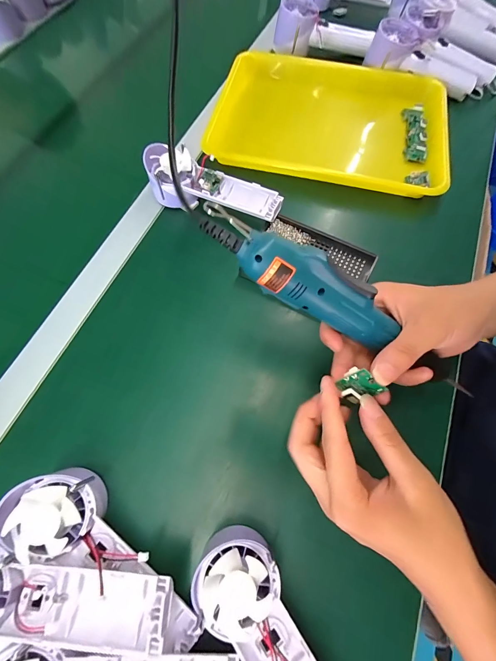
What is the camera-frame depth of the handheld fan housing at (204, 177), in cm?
38.0
